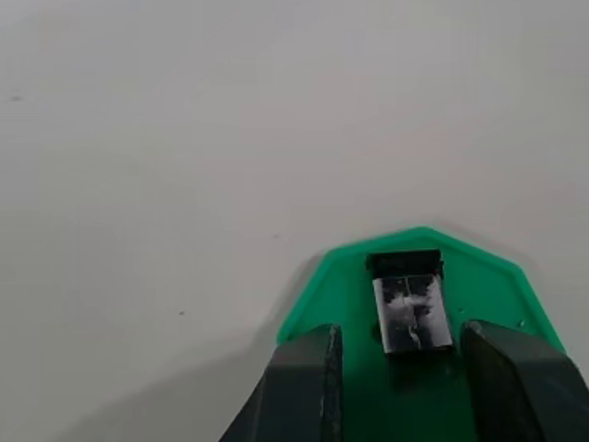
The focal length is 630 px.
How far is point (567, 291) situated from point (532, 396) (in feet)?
0.172

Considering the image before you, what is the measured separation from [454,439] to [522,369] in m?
0.028

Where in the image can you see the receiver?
(411, 306)

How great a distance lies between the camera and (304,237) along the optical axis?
123 mm

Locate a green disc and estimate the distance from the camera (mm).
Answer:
[417,439], 95 mm

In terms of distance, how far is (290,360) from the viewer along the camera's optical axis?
79 mm

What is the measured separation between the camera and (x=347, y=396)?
99 millimetres

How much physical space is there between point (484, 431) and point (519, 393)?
0.058 ft

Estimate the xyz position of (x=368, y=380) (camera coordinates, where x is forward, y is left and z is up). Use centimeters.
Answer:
(10.0, -1.2, -2.6)

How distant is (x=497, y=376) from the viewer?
0.077 meters

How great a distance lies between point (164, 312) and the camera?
0.115 meters

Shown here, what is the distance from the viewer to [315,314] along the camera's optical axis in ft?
0.357

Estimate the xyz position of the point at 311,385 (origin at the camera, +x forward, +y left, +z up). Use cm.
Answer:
(7.2, -0.2, -1.9)

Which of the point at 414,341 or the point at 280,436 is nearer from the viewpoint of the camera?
the point at 280,436

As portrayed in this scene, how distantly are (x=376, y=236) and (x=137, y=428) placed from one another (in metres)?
0.056

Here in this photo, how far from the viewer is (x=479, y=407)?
0.284 feet

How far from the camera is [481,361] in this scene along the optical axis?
0.085 metres
